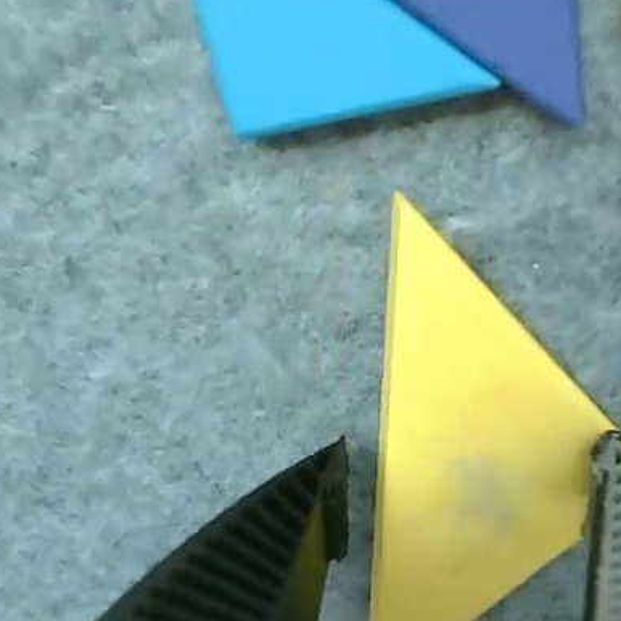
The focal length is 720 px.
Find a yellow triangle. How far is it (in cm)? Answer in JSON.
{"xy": [489, 431], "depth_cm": 12.5}
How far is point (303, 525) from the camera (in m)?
0.11
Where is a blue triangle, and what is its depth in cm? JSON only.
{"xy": [311, 50], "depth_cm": 9.8}
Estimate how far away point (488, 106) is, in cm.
10.5
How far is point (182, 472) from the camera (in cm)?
13.3
